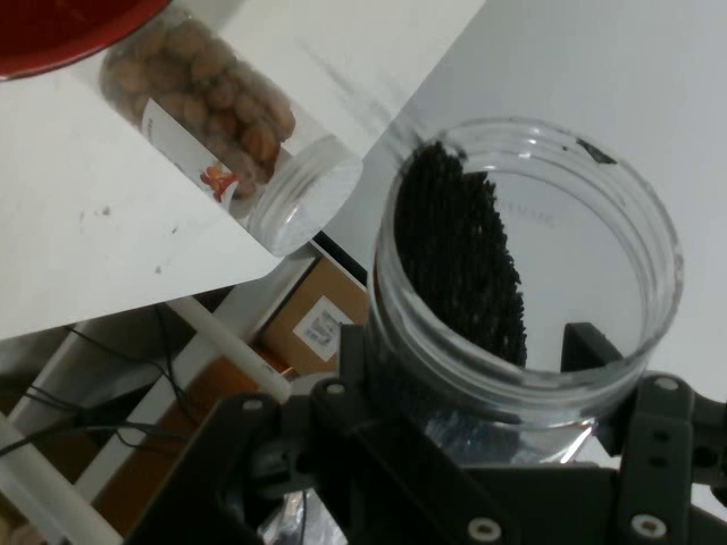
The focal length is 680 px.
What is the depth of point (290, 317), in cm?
138.9
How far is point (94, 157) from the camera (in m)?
0.379
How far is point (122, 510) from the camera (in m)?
1.385
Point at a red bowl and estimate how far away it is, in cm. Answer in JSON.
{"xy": [47, 34], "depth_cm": 21.4}
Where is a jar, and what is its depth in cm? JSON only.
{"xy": [208, 110], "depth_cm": 31.9}
